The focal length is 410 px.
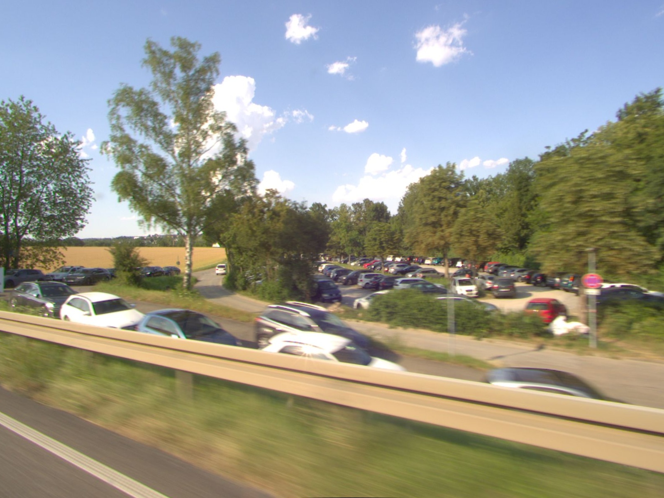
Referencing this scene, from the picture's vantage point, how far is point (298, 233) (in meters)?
32.6

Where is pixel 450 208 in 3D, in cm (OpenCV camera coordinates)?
(1212, -396, 4127)

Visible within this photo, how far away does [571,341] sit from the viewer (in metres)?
17.7

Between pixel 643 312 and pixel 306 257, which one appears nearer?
pixel 643 312

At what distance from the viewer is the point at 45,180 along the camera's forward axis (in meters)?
37.2

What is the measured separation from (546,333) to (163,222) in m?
22.4

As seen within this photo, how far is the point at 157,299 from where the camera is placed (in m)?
24.8

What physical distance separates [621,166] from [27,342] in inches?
834

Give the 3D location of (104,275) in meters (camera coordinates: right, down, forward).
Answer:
(-20.60, 2.32, 37.99)

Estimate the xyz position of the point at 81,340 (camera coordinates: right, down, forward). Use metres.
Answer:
(-3.16, 1.12, 5.28)

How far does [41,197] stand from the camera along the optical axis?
36.0 m

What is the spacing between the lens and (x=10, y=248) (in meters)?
36.1

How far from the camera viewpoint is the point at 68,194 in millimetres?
36824

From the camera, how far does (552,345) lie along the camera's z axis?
17.5 m

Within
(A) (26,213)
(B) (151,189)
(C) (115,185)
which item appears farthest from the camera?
(A) (26,213)

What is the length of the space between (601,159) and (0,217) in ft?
142

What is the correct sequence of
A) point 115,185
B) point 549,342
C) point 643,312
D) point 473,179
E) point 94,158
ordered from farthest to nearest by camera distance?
point 473,179 → point 94,158 → point 115,185 → point 643,312 → point 549,342

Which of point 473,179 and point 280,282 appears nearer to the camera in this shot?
point 280,282

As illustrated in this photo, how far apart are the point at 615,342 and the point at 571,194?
263 inches

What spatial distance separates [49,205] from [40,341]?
122ft

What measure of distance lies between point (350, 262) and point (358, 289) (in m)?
32.8

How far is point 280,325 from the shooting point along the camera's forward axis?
14.5 metres
